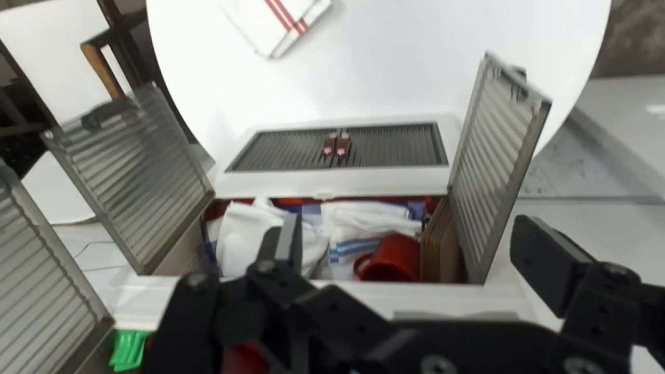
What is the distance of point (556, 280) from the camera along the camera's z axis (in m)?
0.13

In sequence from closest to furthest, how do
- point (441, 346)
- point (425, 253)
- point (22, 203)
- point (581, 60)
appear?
point (441, 346)
point (22, 203)
point (425, 253)
point (581, 60)

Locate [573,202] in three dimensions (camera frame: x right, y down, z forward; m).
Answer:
(0.637, 0.038, 1.008)

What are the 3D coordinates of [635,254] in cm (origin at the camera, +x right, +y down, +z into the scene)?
(66.2, 14.4, 83.4)

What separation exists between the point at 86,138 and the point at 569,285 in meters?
0.47

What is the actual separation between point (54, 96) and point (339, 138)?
3.871 feet

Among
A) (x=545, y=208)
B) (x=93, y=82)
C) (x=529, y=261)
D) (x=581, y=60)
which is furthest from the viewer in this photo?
(x=93, y=82)

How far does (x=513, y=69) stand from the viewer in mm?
383

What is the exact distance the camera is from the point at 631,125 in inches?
41.66

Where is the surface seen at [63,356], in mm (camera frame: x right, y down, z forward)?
(-256, 160, 363)

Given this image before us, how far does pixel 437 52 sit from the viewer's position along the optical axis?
0.76m

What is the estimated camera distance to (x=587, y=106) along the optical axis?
1197 mm

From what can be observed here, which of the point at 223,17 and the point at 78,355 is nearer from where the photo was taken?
the point at 78,355

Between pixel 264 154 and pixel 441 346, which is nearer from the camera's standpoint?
pixel 441 346

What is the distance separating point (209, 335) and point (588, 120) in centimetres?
133.6

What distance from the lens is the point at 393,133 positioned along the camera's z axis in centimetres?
78.5

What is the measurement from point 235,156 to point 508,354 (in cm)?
73.7

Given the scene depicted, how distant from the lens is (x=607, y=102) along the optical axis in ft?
3.94

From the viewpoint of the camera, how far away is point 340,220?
598mm

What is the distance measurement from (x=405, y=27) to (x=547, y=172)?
2.255 ft

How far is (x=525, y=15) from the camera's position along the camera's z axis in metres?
0.70

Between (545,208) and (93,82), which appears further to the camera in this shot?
(93,82)
